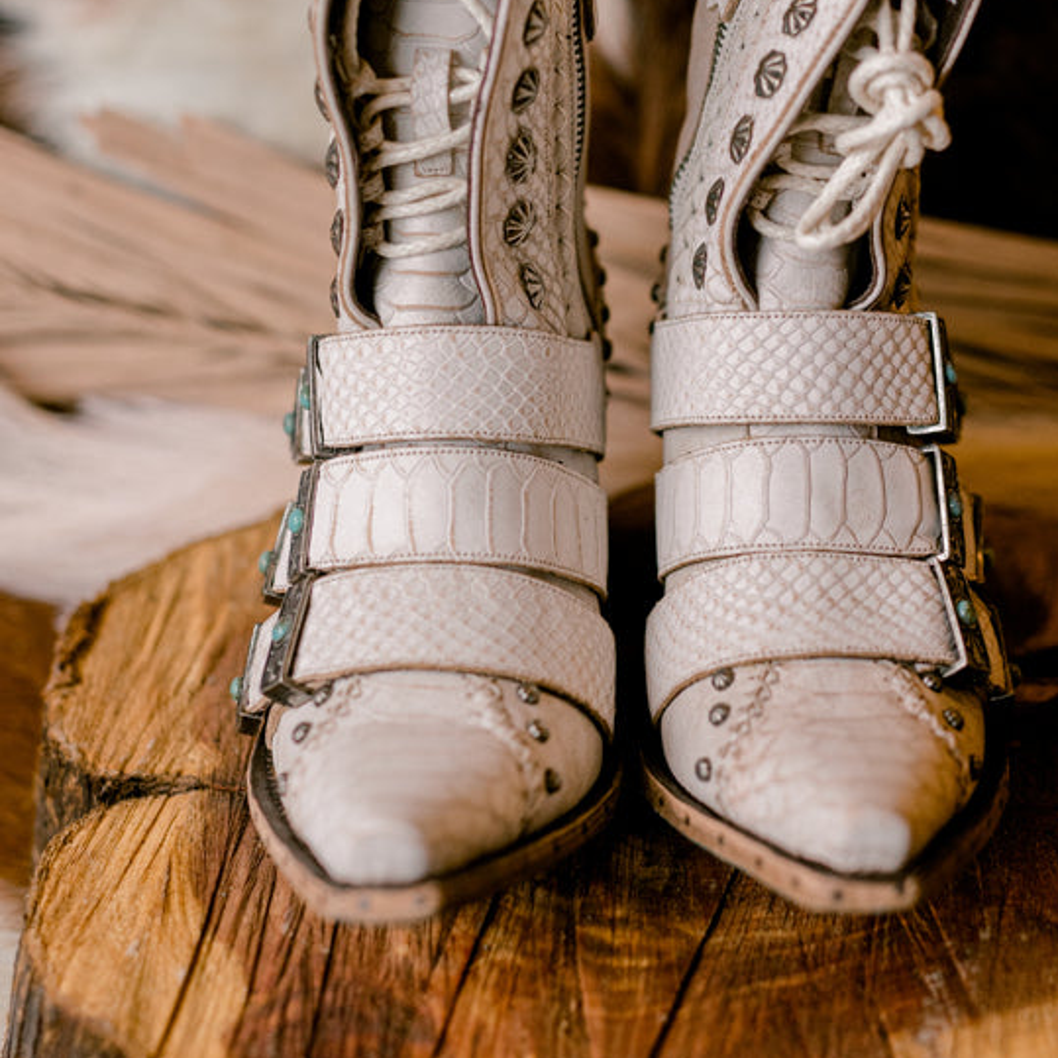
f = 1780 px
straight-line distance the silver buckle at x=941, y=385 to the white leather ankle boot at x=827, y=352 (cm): 3.2
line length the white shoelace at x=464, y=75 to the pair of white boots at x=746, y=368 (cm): 10.2
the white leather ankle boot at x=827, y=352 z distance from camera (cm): 43.0
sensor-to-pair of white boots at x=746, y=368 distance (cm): 43.2
